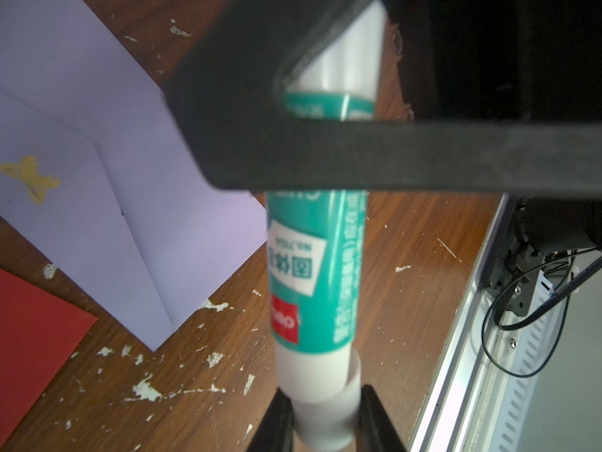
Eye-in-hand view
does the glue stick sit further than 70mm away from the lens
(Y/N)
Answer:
N.
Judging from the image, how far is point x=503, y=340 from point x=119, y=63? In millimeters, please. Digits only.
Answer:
409
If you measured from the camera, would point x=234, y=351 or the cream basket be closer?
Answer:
Not in frame.
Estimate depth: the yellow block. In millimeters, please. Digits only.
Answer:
Not in the image.
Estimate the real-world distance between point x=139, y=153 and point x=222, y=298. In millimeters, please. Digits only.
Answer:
103
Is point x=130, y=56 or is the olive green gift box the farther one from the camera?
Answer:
Not in the image.
